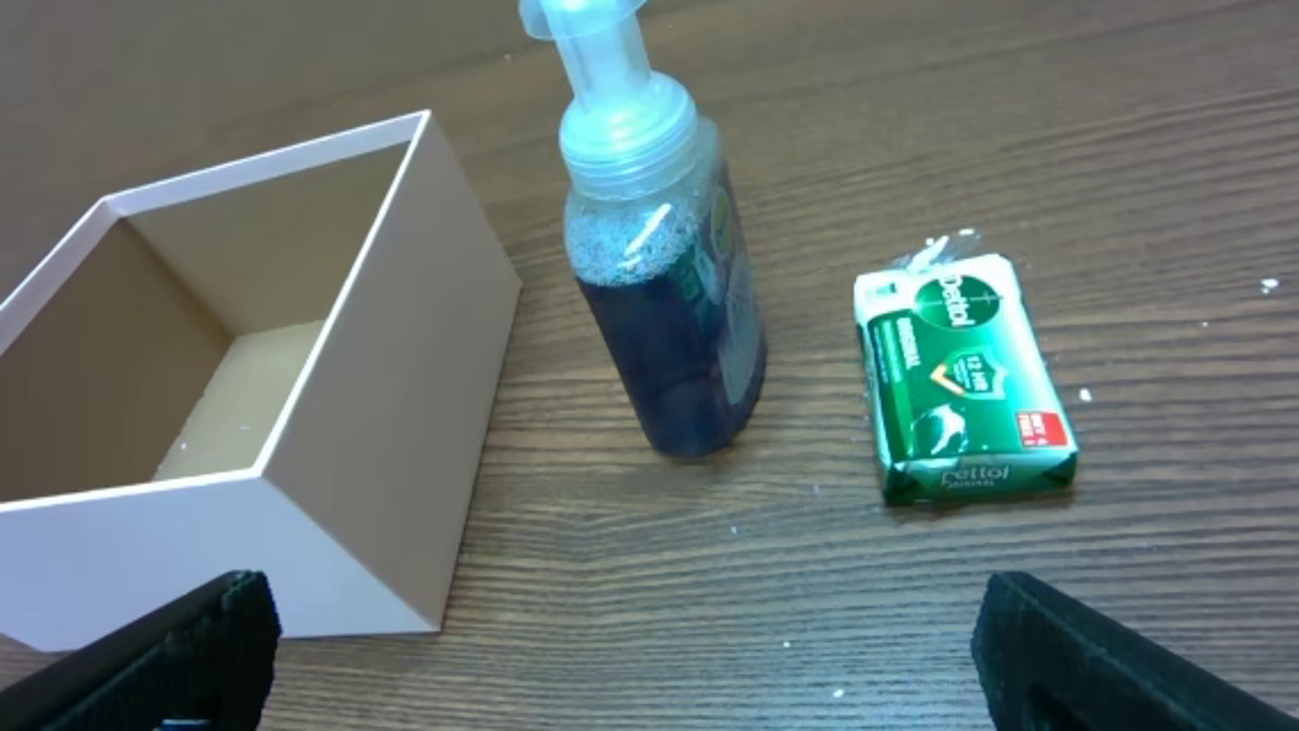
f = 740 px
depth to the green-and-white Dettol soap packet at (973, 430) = 223 millimeters
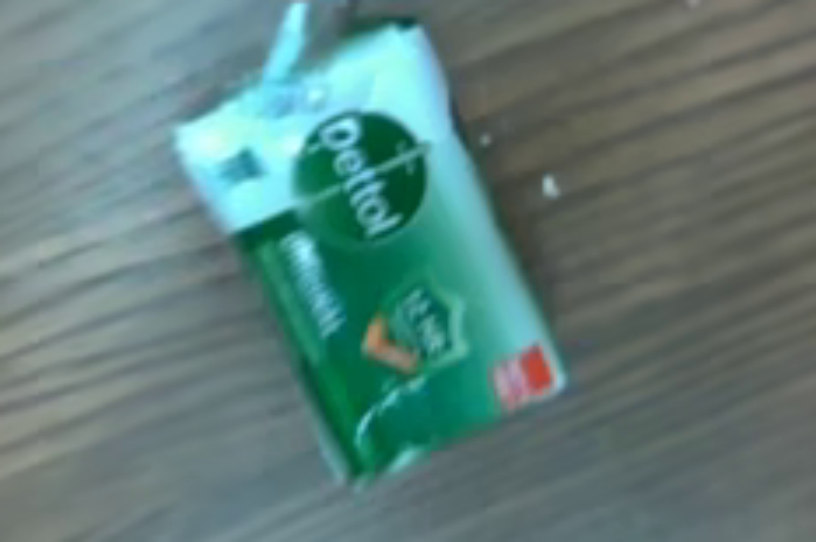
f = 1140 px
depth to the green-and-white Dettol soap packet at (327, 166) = 234 millimeters
